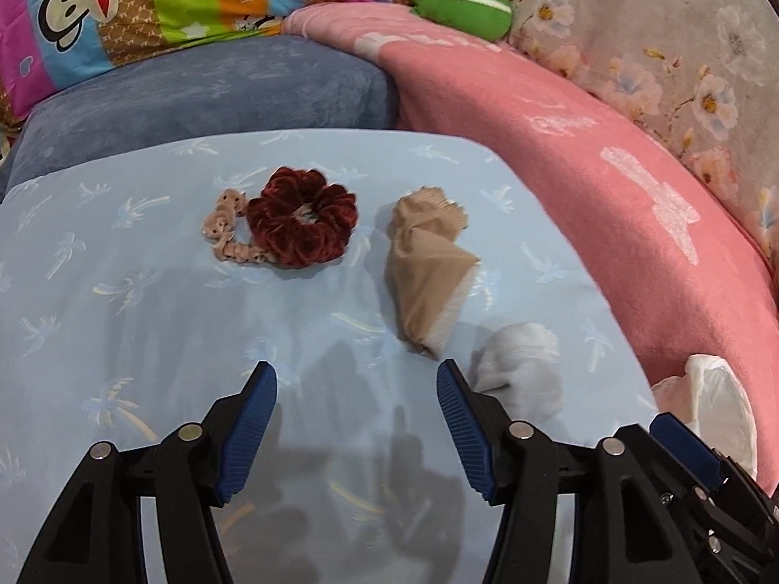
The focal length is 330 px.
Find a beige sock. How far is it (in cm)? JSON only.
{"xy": [429, 272], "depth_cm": 18.3}
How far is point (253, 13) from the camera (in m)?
0.60
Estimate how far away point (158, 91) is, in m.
0.41
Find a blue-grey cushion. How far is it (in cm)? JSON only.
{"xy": [276, 82], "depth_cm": 46.6}
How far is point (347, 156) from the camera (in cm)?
31.4
